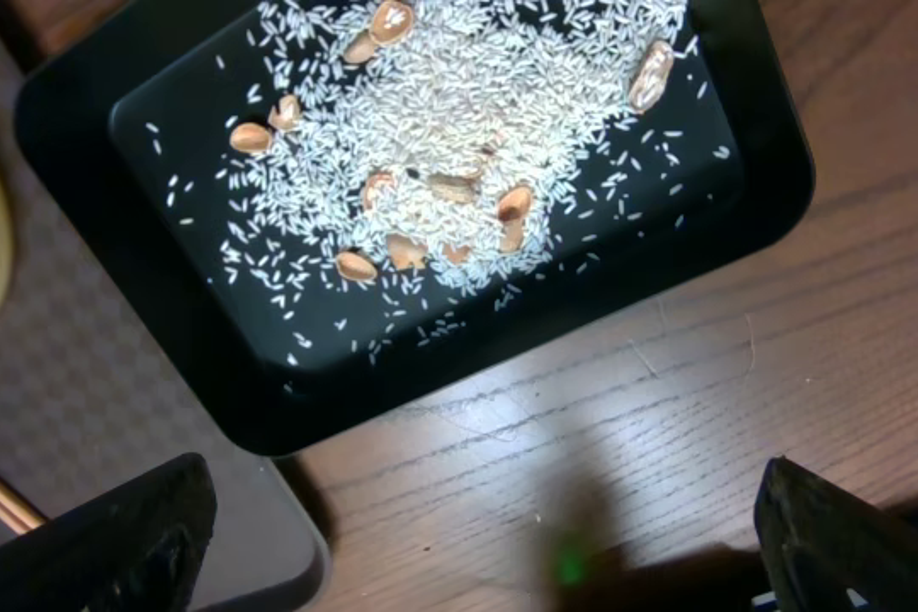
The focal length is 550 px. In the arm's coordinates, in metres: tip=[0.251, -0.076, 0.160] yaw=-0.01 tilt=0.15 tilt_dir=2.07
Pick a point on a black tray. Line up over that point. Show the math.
Black tray: pixel (126, 82)
Going straight down, the gripper lands at: (506, 272)
Error right in the image ≈ -0.167 m
Error up in the image ≈ 0.082 m
Image right, in the arm's axes = (cos(yaw), sin(yaw)) = (cos(-0.01), sin(-0.01)) = (1.000, -0.010)
Image up, in the arm's axes = (-sin(yaw), cos(yaw)) = (0.010, 1.000)
Move = error right · image right + error up · image up = -0.167 · (1.000, -0.010) + 0.082 · (0.010, 1.000) = (-0.166, 0.084) m
New position = tip + move = (0.251, -0.076) + (-0.166, 0.084) = (0.085, 0.008) m
Length of the move = √((-0.166)² + 0.084²) = 0.186 m
Lined up before moving (within 0.02 m)? 0.186 ≥ 0.02, so no
